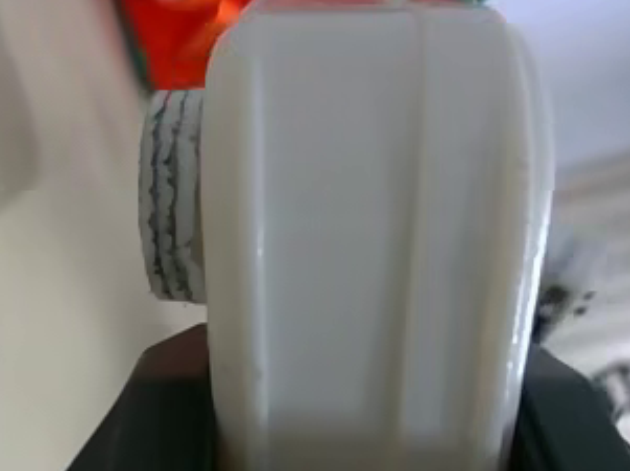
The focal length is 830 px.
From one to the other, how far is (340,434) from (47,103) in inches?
13.01

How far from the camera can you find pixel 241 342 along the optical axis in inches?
2.52

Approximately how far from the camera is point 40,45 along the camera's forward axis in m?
0.37

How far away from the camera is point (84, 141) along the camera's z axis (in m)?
0.39

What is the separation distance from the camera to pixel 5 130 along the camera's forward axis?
323 millimetres

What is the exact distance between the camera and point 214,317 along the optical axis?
0.214ft

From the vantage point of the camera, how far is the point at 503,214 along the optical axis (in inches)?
2.48

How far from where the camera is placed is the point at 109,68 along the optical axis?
17.61 inches

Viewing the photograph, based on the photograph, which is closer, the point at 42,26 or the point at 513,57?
the point at 513,57

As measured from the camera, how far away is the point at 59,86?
1.254 ft

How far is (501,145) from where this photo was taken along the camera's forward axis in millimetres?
63

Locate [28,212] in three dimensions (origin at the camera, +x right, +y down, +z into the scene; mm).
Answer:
(-115, -9, 325)

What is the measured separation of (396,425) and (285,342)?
11mm

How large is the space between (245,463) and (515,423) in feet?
0.07

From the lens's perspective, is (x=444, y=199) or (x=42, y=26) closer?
(x=444, y=199)

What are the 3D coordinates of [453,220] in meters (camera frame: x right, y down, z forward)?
(0.010, -0.001, 0.063)

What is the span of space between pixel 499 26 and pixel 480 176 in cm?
1.2

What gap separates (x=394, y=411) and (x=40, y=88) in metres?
0.33

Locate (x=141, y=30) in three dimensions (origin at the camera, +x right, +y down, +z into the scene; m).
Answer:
(-0.106, -0.125, 0.507)
